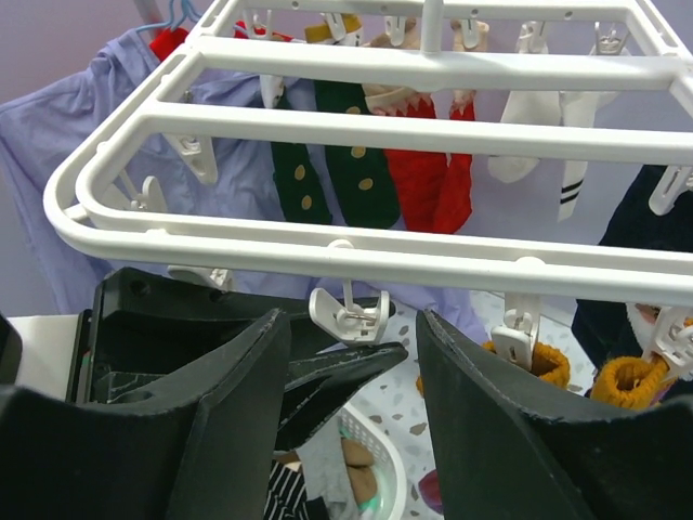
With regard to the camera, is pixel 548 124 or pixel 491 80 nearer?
pixel 491 80

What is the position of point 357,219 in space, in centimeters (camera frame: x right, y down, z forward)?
(0.4, -6.4, 57.5)

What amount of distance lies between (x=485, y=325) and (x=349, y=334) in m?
0.507

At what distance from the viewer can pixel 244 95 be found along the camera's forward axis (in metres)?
0.452

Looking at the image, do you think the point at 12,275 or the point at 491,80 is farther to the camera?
the point at 12,275

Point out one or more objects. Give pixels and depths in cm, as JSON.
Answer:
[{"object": "white clip", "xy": [352, 312], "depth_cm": 19.2}]

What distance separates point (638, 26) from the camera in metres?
0.301

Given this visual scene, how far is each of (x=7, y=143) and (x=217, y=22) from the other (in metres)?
0.286

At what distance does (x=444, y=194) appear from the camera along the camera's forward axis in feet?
1.791

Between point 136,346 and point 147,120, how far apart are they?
11.8cm

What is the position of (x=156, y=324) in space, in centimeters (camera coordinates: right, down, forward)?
(-8.3, 2.4, 17.6)

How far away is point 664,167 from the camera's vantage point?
27.4 centimetres

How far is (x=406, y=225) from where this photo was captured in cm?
60.0

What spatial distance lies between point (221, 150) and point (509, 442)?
50.3 centimetres

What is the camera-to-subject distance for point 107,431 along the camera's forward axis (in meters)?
0.044

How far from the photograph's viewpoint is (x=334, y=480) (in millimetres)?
494

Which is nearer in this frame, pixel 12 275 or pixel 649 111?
pixel 649 111

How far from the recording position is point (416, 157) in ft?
1.715
